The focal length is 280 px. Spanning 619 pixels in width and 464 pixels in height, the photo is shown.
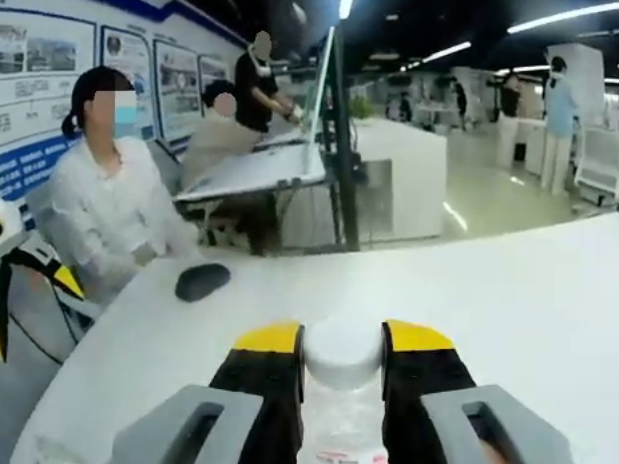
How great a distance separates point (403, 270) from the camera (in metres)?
0.436

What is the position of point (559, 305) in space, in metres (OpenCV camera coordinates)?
(0.343, 0.120, 0.272)

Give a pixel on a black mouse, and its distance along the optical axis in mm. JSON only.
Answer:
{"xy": [203, 280], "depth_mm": 440}

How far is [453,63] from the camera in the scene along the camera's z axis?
379.4 centimetres

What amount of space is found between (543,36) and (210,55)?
5273 millimetres

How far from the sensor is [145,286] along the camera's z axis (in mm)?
456

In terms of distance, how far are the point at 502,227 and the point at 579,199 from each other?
4.849ft

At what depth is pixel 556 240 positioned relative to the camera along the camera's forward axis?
1.343 ft

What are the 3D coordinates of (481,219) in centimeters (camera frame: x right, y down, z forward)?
(153.9, -7.1, 220.3)

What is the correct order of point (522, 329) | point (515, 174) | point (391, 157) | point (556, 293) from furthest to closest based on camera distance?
point (515, 174) > point (391, 157) > point (556, 293) > point (522, 329)

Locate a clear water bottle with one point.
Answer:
[342,445]

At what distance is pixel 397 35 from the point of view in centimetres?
391.4

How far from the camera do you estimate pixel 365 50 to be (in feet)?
13.704

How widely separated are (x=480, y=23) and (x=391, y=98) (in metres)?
2.170

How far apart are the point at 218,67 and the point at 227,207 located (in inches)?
127.13

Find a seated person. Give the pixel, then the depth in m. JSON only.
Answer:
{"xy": [114, 218], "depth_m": 0.714}

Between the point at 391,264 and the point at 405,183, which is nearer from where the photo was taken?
the point at 391,264

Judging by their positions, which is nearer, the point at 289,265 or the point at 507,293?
the point at 507,293

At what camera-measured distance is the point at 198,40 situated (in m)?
2.846

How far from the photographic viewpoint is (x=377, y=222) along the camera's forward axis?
6.685 feet
